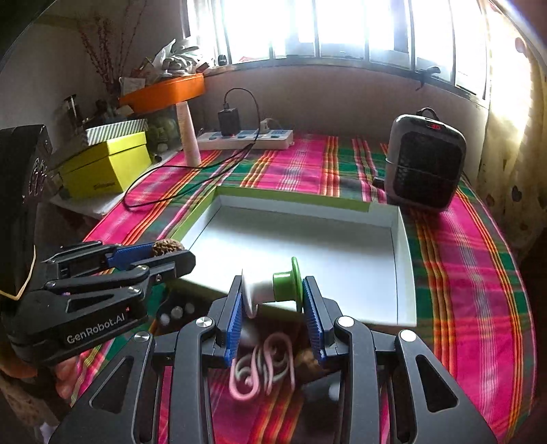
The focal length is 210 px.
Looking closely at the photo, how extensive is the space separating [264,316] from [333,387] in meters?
0.08

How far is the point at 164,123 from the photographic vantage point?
0.51 meters

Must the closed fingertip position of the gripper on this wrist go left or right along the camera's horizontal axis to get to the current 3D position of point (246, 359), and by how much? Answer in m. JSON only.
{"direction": "left", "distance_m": 0.020}

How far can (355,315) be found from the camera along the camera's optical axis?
166 millimetres

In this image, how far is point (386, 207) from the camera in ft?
0.72

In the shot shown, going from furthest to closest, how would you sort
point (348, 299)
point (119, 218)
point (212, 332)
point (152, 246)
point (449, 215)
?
point (119, 218) → point (449, 215) → point (348, 299) → point (152, 246) → point (212, 332)

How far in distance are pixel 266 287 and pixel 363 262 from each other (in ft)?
0.46

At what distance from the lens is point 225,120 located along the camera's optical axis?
1.488 feet

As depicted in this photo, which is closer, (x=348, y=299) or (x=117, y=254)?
(x=117, y=254)

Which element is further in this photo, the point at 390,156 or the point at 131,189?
the point at 131,189

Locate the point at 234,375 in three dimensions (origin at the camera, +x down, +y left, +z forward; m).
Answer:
(0.108, 0.027, 0.127)

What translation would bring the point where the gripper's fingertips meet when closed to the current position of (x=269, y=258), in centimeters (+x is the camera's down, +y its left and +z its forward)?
(-0.5, 0.3, 9.4)

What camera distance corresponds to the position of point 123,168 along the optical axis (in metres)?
0.38

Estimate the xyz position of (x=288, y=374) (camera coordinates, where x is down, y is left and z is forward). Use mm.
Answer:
(107, -12, 128)

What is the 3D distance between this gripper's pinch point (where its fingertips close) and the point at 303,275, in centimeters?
8.2

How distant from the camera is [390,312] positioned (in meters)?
0.16

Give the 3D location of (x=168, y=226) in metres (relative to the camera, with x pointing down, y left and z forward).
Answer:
(-0.003, 0.150, 0.281)

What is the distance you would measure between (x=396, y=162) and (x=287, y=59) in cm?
46.8

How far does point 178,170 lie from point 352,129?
47.8cm

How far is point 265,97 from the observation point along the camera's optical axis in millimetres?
547

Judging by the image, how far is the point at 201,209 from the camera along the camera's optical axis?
0.838 ft

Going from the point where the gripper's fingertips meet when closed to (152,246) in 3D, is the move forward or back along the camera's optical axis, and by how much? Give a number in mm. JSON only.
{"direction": "forward", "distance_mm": 20}

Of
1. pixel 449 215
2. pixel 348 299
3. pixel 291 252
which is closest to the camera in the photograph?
pixel 348 299

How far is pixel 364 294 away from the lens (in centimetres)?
18.0

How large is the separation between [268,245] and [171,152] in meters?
0.47

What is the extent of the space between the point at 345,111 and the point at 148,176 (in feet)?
1.79

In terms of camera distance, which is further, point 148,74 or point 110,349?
point 148,74
